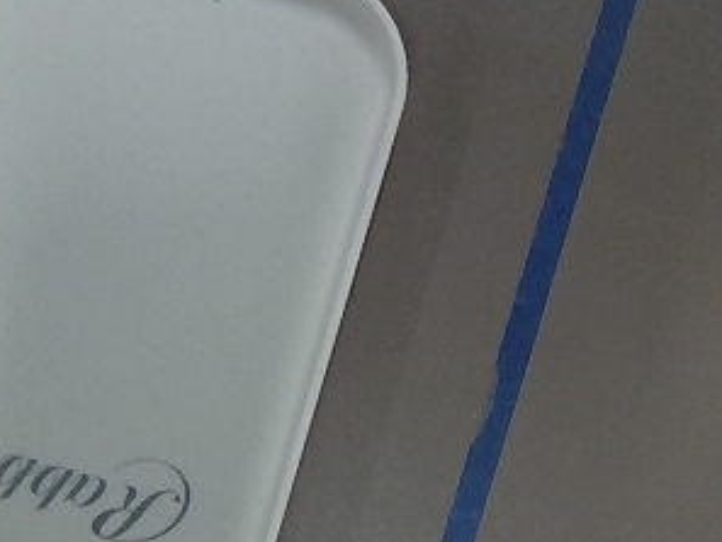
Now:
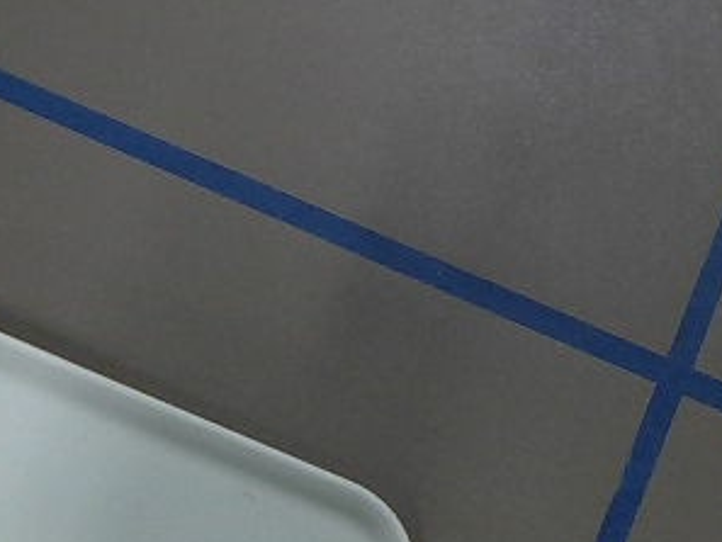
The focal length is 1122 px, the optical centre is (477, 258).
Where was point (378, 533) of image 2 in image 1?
[360, 21]
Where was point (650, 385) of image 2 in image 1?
out of view
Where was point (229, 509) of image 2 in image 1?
[194, 13]
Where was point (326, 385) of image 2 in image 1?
out of view
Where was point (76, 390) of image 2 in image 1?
out of view
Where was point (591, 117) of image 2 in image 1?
out of view
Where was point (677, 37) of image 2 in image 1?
out of view
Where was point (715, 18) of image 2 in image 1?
out of view
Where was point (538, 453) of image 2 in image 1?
out of view
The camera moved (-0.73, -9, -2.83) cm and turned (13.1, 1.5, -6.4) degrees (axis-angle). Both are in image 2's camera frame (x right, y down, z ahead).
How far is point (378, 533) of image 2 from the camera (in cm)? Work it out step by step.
Same point in image 1: (360, 21)
Lens distortion: small
Corrected for the turn = (360, 21) rotated by (-13.1, -1.5, 6.4) degrees = (346, 267)
Disparity in y = 267 - 533 = -266 px
Pixels from centre = 267 - 258 = 9 px
Depth = (focal length * move down - pixels from centre * move ahead) / disparity = (1122 * (-9) - 9 * (-2.83)) / (-266) = (-10098 - (-25.47)) / (-266) = -10072.53 / (-266) = 37.9 cm
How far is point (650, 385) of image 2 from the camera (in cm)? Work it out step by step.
Same point in image 1: out of view, so can't triangulate
Depth ≈ 40.1 cm
